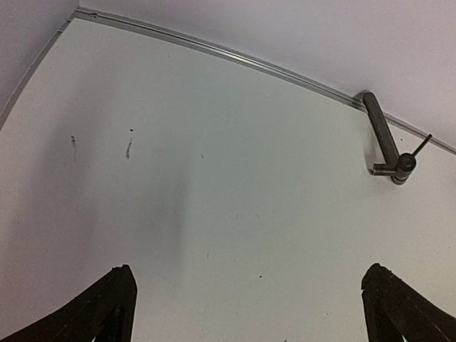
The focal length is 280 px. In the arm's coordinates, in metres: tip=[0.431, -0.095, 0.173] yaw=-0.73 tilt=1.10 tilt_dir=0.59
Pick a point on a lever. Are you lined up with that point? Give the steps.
Lever: pixel (399, 166)
Going straight down, the gripper lands at: (170, 295)
Error right in the picture ≈ 0.315 m
Error up in the picture ≈ 0.186 m
Picture right, in the arm's axes = (cos(yaw), sin(yaw)) = (cos(-0.73), sin(-0.73)) = (0.745, -0.667)
Picture up, in the arm's axes = (-sin(yaw), cos(yaw)) = (0.667, 0.745)
Move = error right * picture right + error up * picture up = 0.315 * (0.745, -0.667) + 0.186 * (0.667, 0.745) = (0.359, -0.072) m
Target = tip + move = (0.431, -0.095) + (0.359, -0.072) = (0.790, -0.167) m
Length of the move = sqrt(0.359^2 + (-0.072)^2) = 0.366 m
Lined up (within 0.02 m)? 0.366 >= 0.02, so no
